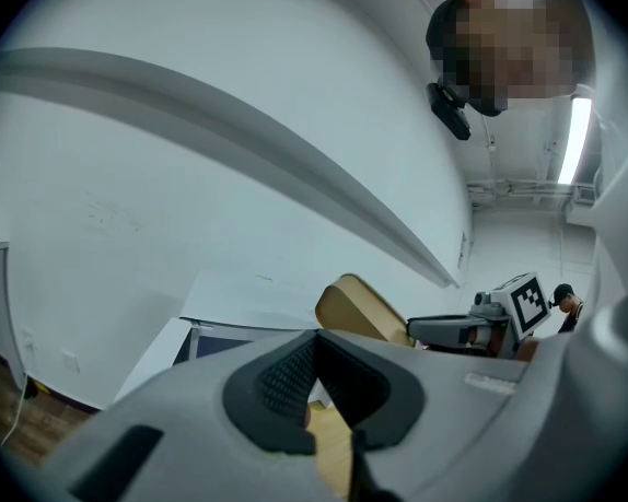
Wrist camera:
camera range to the point at (251, 182)	23 inches
closer one (the container at pixel (357, 306), the point at (271, 307))	the container at pixel (357, 306)
the point at (434, 345) depth value	7 inches
